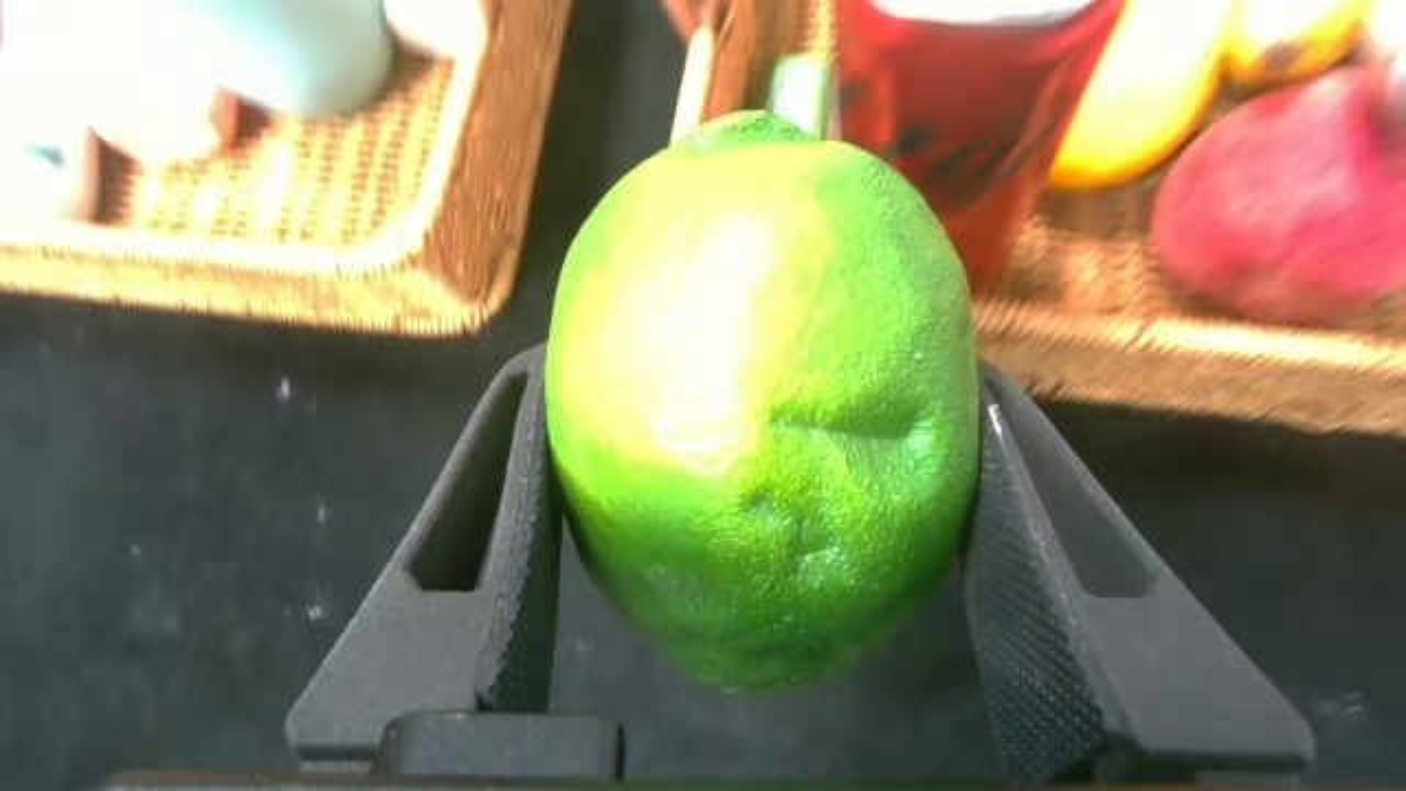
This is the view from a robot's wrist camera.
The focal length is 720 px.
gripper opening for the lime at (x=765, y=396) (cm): 6.3
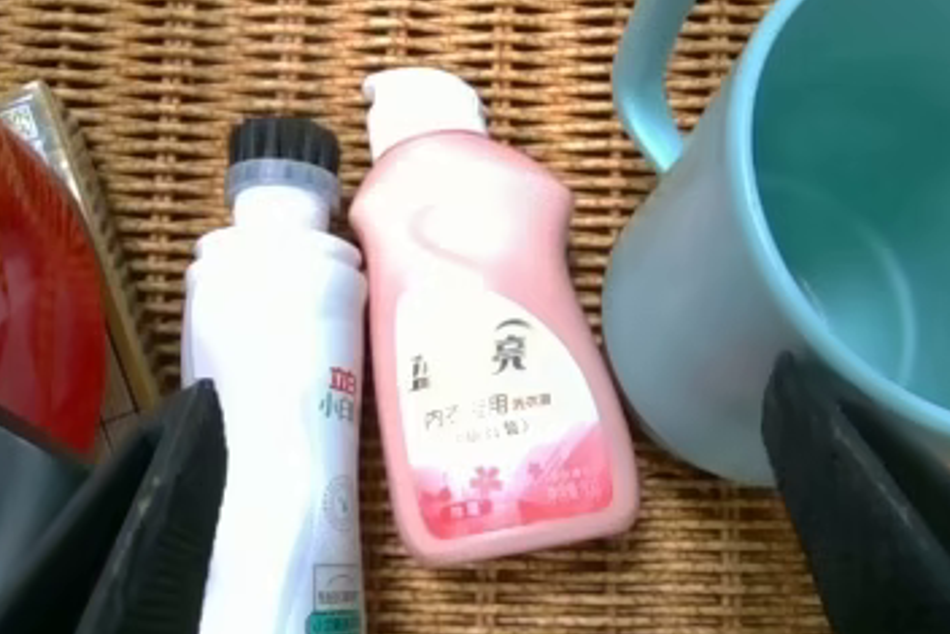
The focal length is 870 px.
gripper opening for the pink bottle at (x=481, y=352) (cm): 4.7
